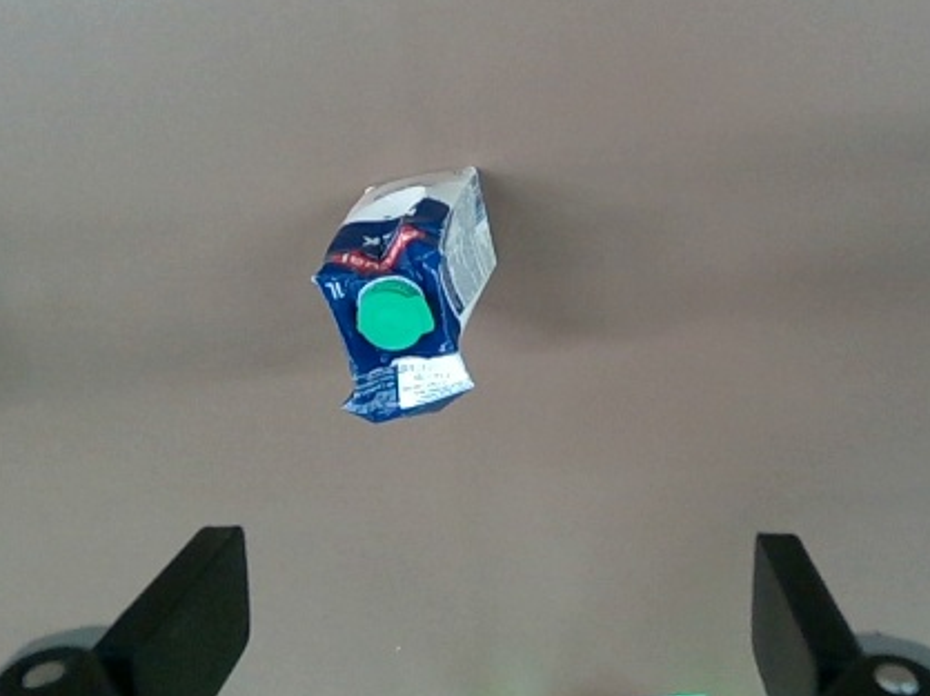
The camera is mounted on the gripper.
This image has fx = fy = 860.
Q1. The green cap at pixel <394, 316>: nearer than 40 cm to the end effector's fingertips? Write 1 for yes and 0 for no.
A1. 1

